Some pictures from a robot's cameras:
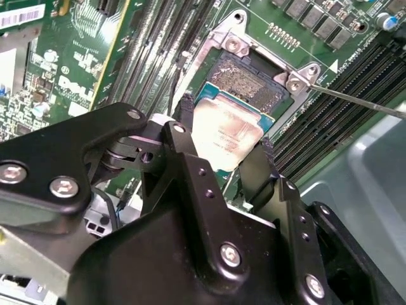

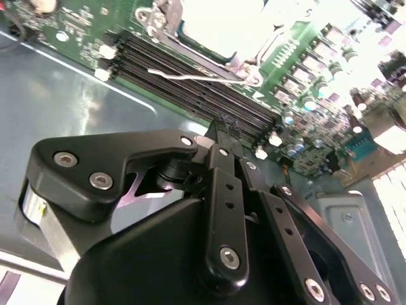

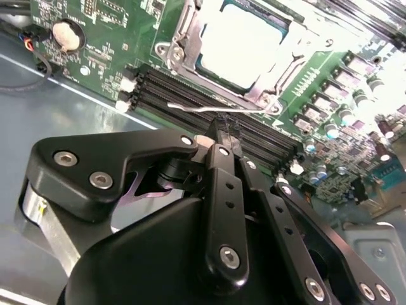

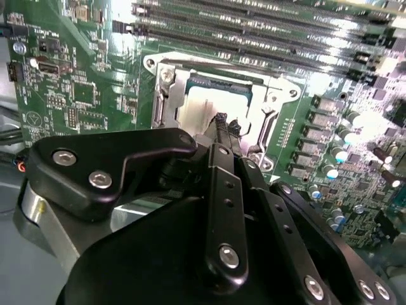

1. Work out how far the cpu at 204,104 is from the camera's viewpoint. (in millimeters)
164 millimetres
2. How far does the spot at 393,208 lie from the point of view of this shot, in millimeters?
194 millimetres
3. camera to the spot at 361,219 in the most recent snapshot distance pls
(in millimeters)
204 millimetres
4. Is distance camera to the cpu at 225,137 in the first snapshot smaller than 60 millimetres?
no
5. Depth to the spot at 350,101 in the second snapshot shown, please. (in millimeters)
193 millimetres
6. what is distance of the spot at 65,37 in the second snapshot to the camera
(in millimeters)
193 millimetres
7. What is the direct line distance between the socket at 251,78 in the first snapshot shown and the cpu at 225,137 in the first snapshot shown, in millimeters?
43 millimetres
